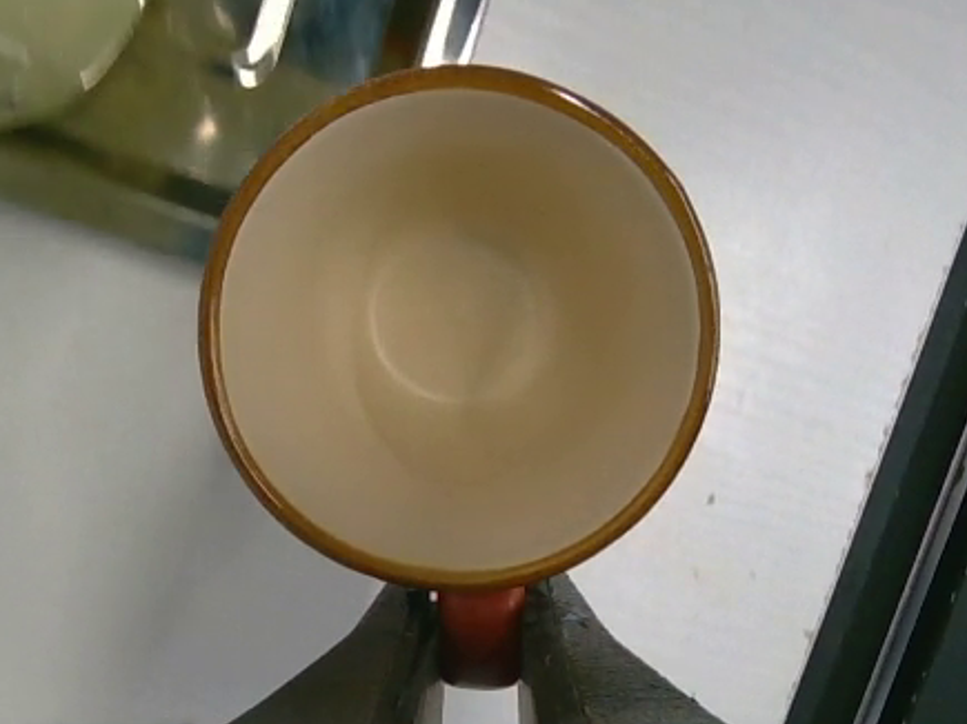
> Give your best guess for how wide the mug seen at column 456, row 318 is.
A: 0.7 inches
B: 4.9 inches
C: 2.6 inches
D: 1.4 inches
C
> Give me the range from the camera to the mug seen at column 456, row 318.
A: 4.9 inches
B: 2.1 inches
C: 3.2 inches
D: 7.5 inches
A
